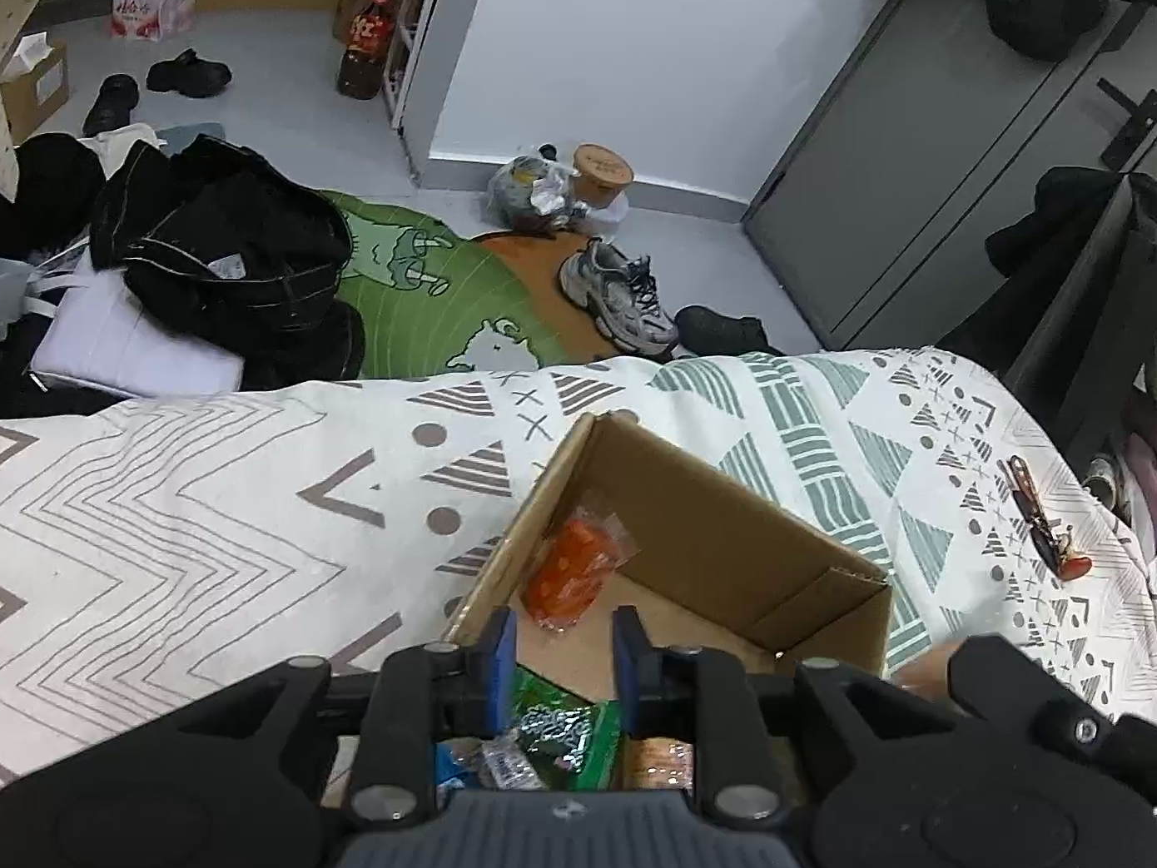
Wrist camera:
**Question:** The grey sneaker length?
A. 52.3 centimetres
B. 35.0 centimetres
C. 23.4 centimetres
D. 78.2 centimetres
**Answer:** C

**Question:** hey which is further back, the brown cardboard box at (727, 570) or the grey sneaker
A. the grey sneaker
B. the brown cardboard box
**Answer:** A

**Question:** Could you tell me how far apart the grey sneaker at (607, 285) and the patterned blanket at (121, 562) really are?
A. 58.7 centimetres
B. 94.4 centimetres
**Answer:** B

